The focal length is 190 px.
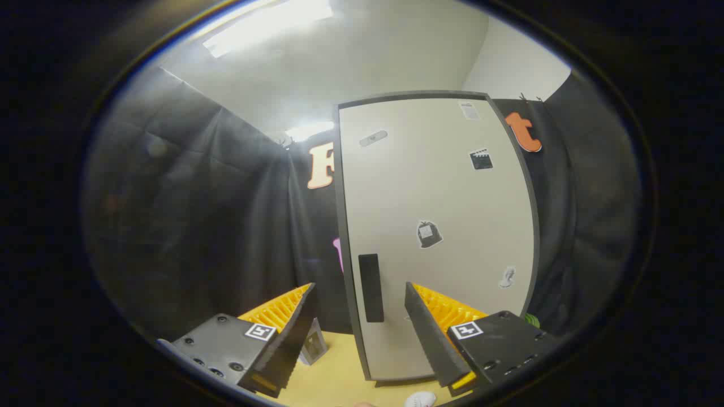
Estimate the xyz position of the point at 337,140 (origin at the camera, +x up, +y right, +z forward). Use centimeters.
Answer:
(14.6, -5.3, 31.0)

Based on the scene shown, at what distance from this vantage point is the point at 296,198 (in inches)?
37.83

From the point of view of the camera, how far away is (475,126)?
269 mm

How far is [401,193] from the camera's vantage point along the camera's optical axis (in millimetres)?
281

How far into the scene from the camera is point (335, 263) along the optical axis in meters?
0.857

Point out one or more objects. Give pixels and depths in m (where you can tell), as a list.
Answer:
- pale door (435, 237): 0.265 m
- tan counter (334, 379)
- black upright handle (371, 287): 0.269 m

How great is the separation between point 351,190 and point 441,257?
18.6 centimetres

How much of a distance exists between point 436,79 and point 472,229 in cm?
203.2

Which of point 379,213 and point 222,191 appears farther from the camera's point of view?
point 222,191

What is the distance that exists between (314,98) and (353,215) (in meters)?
1.619

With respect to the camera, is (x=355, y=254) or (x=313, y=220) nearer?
(x=355, y=254)

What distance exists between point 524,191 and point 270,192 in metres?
0.987

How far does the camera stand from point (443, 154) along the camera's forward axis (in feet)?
0.905

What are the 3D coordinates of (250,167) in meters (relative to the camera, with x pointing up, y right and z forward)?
(0.237, -0.547, 0.731)

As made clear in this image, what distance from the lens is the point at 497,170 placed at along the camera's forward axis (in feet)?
0.839

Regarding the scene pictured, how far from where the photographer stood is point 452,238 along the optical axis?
260 millimetres

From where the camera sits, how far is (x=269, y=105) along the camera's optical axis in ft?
3.970

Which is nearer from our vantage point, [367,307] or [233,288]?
[367,307]
